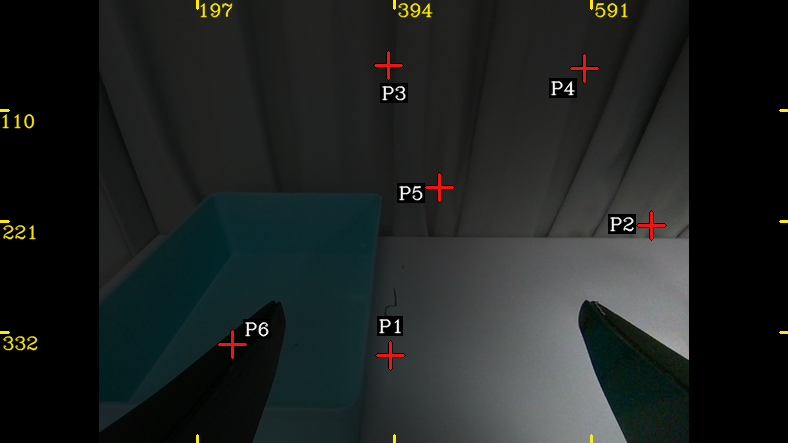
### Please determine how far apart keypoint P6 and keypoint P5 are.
Roughly 500 millimeters

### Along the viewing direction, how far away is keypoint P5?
Roughly 561 millimeters

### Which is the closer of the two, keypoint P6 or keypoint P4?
Keypoint P6

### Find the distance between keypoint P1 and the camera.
Roughly 406 millimeters

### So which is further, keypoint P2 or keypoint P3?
Keypoint P2

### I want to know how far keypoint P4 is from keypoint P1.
Roughly 429 millimeters

